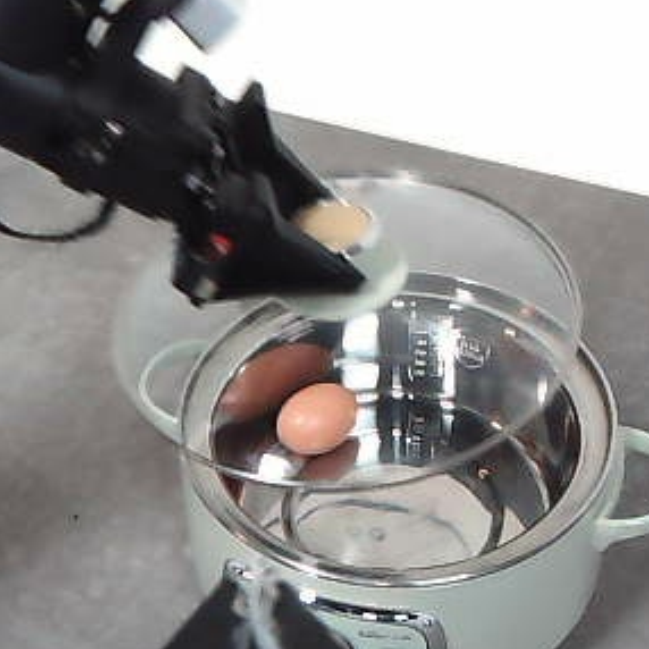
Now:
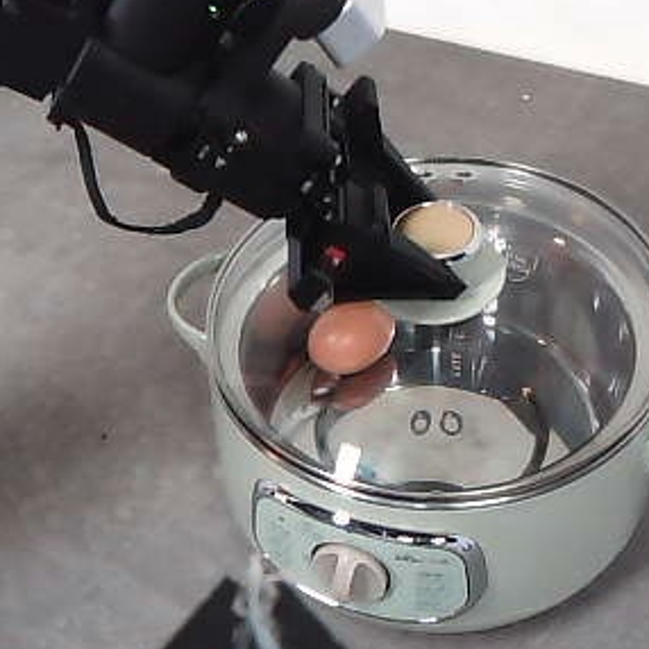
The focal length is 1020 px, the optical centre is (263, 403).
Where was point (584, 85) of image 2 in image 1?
[533, 182]
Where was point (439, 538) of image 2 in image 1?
[401, 615]
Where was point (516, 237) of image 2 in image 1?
[469, 327]
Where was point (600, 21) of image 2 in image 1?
[546, 124]
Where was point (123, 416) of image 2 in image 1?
[95, 497]
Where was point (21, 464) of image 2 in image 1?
out of view
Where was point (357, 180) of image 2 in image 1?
moved
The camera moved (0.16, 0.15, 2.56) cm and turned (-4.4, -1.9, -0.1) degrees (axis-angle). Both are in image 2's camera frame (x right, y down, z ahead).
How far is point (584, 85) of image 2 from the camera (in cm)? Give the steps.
In image 1: (533, 182)
Lens distortion: small
Without the rotation = (533, 182) rotated by (4.4, 1.9, 0.1) degrees = (576, 96)
Shift in y = 96 - 85 = 11 px
Pixels from centre = 96 - 403 = -307 px
Depth = (focal length * move down - pixels from centre * move ahead) / shift = (1020 * 0.15 - (-307) * 2.56) / 11 = (153 - (-785.92)) / 11 = 938.92 / 11 = 85.4 cm
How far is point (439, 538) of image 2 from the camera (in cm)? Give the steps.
In image 1: (401, 615)
Lens distortion: small
Without the rotation = (401, 615) rotated by (4.4, 1.9, 0.1) degrees = (433, 536)
Shift in x = 433 - 439 = -6 px, too small to triangulate
Depth by eye ~ 46.8 cm
